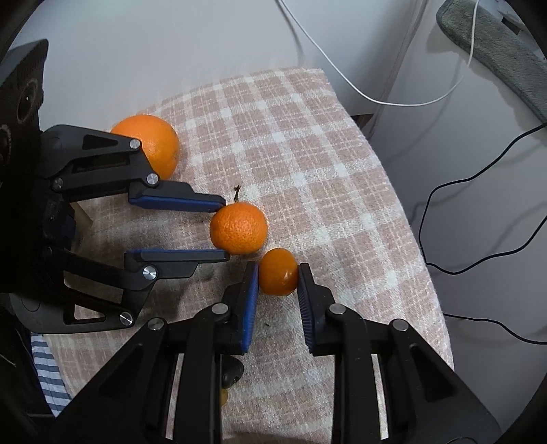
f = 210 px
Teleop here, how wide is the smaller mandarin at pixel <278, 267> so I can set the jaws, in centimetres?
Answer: Approximately 2 cm.
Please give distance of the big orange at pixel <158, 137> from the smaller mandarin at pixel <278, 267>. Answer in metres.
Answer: Approximately 0.13 m.
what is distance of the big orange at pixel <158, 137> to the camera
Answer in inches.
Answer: Approximately 5 in.
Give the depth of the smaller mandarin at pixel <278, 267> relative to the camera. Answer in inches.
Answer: Approximately 4 in.
